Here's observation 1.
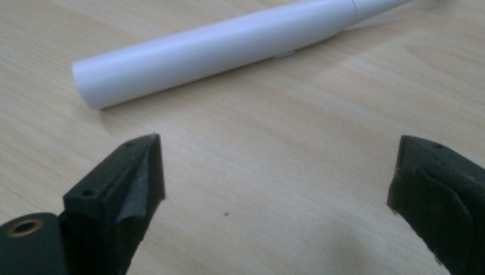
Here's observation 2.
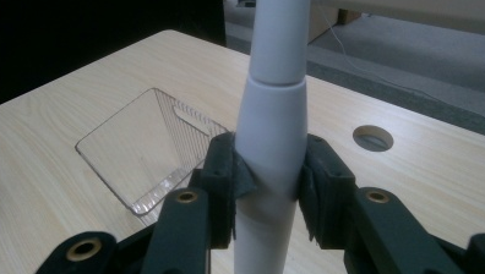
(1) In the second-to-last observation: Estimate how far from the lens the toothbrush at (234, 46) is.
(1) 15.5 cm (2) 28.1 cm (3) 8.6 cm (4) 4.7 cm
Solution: 1
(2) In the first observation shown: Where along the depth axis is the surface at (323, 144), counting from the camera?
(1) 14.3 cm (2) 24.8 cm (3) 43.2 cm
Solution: 1
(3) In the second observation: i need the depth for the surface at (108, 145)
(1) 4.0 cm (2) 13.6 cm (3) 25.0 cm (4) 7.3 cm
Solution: 3
